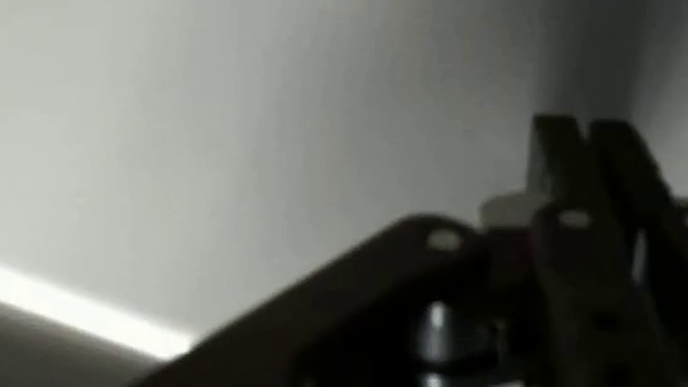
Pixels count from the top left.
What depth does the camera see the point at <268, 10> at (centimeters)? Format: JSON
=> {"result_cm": 18.7}
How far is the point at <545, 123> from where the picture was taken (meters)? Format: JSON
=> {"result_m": 0.161}
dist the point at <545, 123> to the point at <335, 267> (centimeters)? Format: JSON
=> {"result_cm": 6.1}
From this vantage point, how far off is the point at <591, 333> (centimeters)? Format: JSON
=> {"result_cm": 9.6}
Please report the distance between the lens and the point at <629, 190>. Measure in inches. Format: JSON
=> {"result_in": 5.6}
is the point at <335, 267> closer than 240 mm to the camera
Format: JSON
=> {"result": true}
